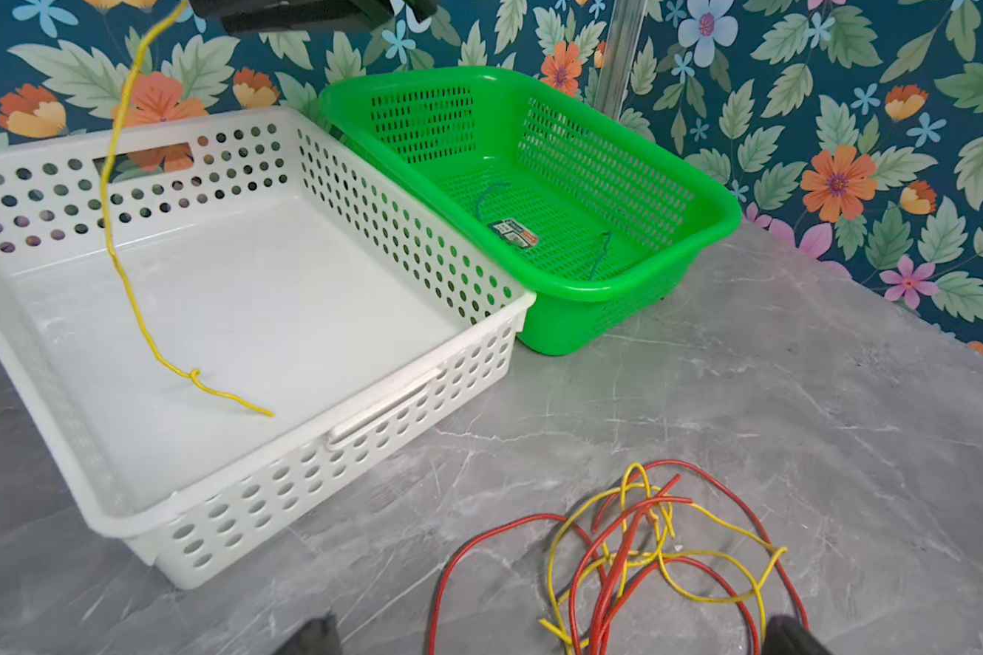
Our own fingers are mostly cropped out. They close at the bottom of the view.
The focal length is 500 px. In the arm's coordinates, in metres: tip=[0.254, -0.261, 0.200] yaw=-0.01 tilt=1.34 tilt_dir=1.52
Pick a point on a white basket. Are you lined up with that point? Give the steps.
White basket: at (334, 307)
Going straight down, the gripper lands: below the image
Error right in the image: about -0.165 m
Error up in the image: about 0.304 m
Image right, in the arm's axes = (cos(yaw), sin(yaw)) = (cos(-0.01), sin(-0.01)) = (1.000, -0.010)
Image up, in the arm's axes = (-sin(yaw), cos(yaw)) = (0.010, 1.000)
Move = error right * image right + error up * image up = -0.165 * (1.000, -0.010) + 0.304 * (0.010, 1.000) = (-0.162, 0.306) m
New position = tip + move = (0.254, -0.261) + (-0.162, 0.306) = (0.092, 0.045) m
Distance to move = sqrt((-0.162)^2 + 0.306^2) = 0.346 m
Lined up (within 0.02 m)? 0.346 >= 0.02, so no
